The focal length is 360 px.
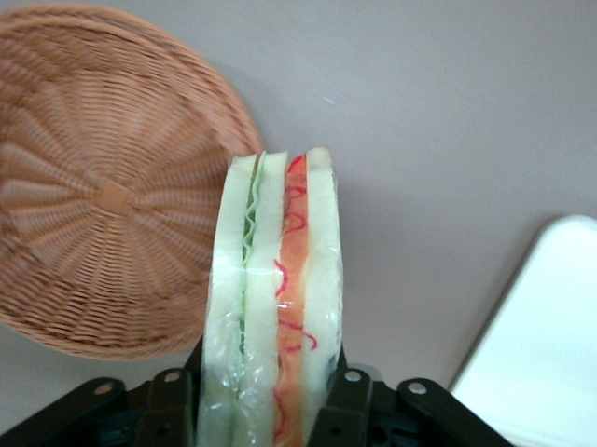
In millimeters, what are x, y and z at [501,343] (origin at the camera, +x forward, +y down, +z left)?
(389, 124, -217)

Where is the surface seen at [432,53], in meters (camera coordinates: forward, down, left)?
(0.312, -0.152, -0.114)

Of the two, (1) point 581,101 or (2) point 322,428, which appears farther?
(1) point 581,101

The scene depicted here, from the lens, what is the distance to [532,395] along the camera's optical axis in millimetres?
410

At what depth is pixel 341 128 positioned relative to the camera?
1.078ft

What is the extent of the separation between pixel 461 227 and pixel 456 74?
0.470ft

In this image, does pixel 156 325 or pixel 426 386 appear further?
pixel 156 325

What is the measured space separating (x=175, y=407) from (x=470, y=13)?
357mm

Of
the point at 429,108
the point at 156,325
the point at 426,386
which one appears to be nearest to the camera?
the point at 426,386

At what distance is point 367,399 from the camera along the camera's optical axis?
0.337ft

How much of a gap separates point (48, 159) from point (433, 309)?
1.310ft

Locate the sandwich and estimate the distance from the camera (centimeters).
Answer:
(274,304), 12.4 centimeters

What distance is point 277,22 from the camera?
0.303 m

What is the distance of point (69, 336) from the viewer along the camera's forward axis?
0.335 m

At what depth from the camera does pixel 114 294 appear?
1.181ft

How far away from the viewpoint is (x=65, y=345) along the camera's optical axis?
0.329 metres

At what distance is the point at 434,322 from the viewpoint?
387 millimetres

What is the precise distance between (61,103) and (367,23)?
0.272 meters
